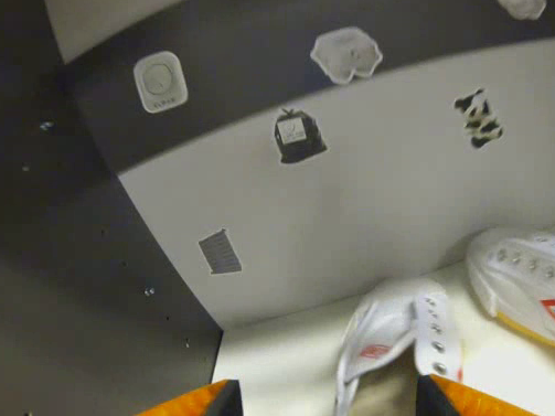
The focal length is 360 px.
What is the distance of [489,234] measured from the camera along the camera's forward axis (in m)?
0.252

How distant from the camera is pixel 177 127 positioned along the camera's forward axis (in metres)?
0.250

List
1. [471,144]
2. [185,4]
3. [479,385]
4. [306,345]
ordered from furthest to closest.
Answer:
1. [306,345]
2. [471,144]
3. [185,4]
4. [479,385]

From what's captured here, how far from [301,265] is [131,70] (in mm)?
227

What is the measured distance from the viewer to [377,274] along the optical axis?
0.974 ft

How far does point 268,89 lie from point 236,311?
0.225m

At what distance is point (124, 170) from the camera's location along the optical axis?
26.5 centimetres

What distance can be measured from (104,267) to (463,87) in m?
0.293

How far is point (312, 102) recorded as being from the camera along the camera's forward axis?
0.237 meters

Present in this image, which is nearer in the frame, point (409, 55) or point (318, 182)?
point (409, 55)

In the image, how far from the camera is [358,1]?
202 millimetres

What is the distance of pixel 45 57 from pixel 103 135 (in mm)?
91

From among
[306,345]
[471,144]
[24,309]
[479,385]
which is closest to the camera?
[24,309]

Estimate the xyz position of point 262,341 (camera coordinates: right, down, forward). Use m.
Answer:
(-0.017, 0.138, 0.302)

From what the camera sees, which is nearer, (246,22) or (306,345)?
(246,22)

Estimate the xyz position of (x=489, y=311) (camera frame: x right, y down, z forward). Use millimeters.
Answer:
(154, 87, 214)

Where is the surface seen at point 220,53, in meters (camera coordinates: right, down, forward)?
(-0.043, -0.123, 0.226)

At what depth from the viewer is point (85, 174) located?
9.02 inches

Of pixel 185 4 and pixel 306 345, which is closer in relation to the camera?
pixel 185 4

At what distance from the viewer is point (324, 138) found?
248 millimetres

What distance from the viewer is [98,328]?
0.604ft

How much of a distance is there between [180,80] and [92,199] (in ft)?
0.376

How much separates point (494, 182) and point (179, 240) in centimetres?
27.1
